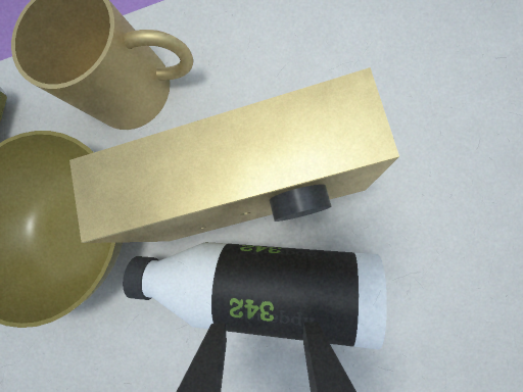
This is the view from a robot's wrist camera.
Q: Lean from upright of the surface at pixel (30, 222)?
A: Approximately 55°
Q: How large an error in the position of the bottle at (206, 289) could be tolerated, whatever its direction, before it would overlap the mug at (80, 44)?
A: Approximately 11.2 cm
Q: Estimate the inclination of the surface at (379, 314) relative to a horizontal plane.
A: Approximately 6°
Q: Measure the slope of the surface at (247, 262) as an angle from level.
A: Approximately 41°
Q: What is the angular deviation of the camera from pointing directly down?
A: Approximately 12°
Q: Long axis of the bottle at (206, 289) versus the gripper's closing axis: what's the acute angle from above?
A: Approximately 5°
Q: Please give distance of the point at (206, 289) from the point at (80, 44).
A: Approximately 22.6 cm
